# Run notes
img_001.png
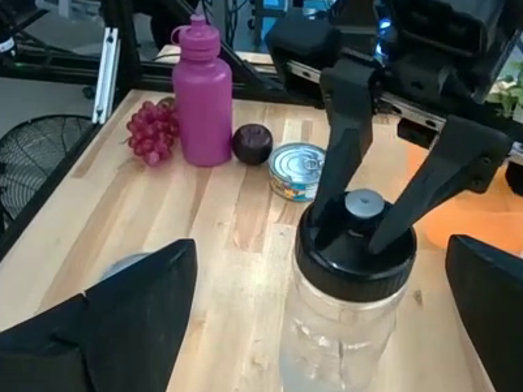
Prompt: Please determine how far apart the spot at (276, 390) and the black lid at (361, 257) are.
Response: ~21.0 cm.

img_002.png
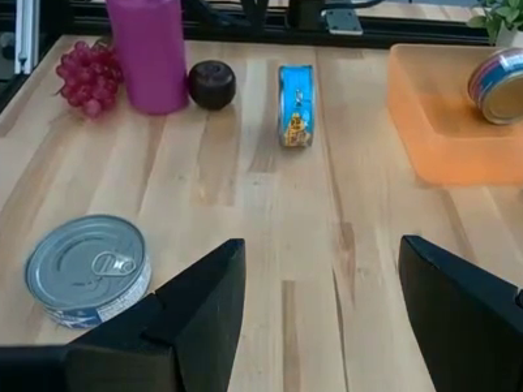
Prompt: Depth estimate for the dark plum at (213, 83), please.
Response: ~48.2 cm.

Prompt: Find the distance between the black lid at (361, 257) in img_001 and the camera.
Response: ~21.5 cm.

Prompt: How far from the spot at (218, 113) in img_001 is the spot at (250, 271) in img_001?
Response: ~20.6 cm.

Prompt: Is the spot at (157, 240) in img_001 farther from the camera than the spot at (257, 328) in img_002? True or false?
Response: True.

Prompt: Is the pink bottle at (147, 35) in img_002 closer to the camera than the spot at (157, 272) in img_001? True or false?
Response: False.

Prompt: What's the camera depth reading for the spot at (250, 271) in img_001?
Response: ~46.4 cm.

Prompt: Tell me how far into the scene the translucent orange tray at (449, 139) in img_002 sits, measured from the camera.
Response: ~38.2 cm.

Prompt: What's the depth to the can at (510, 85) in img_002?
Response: ~46.2 cm.

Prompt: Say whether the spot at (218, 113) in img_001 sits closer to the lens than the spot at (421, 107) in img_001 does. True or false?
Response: False.

